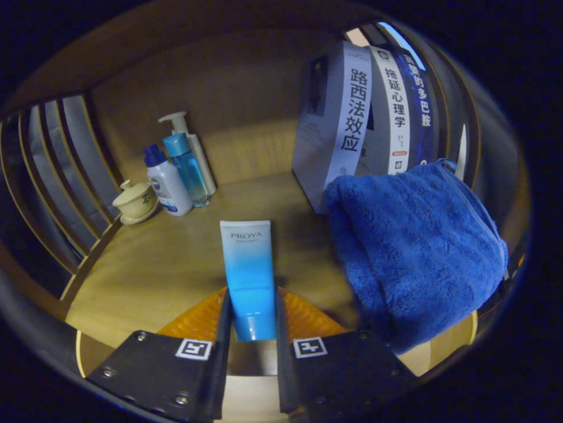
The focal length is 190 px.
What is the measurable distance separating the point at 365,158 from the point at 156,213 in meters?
0.370

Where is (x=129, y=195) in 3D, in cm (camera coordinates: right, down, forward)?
(-25.6, -3.6, 25.3)

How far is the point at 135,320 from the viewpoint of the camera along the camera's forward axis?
0.400ft

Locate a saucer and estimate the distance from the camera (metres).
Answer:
(137, 220), 0.269 metres

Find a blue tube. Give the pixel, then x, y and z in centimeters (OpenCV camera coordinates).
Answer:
(247, 270), at (-2.2, 4.5, 12.1)

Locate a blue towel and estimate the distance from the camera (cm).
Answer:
(415, 258), 9.4 cm

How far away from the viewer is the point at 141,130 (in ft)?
0.861

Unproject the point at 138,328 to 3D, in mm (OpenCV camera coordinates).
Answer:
(-137, 134, 114)

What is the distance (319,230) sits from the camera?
0.719 ft

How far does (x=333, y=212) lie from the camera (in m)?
0.173

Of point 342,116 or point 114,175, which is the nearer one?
point 342,116

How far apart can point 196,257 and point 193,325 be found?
13.5 centimetres

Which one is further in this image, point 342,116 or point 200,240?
point 200,240

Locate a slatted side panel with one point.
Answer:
[51, 176]

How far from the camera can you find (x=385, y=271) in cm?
9.8

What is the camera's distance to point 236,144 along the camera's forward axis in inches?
12.71

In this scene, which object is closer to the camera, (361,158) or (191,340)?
(191,340)

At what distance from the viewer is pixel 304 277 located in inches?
6.56

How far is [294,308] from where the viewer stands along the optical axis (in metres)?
0.108

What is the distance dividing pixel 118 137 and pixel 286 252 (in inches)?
15.89

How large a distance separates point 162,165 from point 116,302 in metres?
0.227
